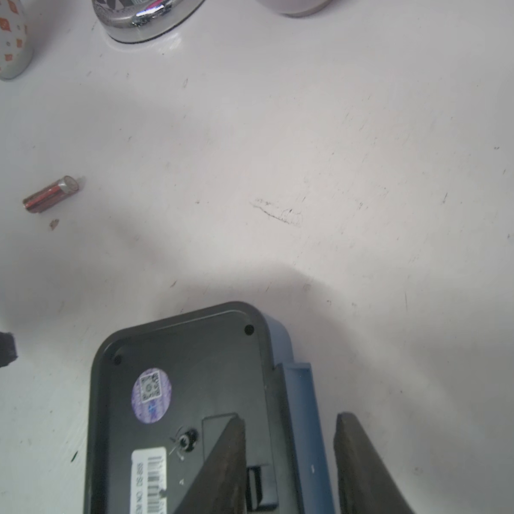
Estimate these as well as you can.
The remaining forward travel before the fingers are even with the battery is 7 inches.
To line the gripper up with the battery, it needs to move 7 inches left.
